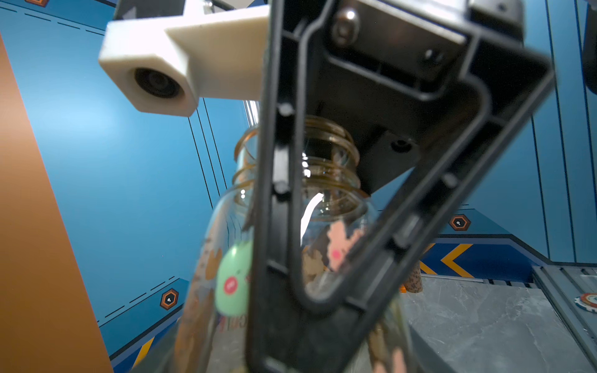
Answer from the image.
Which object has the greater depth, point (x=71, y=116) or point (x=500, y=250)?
point (x=500, y=250)
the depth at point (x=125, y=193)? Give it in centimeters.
49.7
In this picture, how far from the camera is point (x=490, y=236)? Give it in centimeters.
52.3
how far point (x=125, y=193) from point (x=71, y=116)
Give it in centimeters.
17.9
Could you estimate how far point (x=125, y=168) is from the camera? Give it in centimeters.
50.3
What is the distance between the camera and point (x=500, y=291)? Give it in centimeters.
44.9
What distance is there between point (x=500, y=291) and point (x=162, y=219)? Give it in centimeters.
80.9
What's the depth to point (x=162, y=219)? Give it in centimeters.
55.5
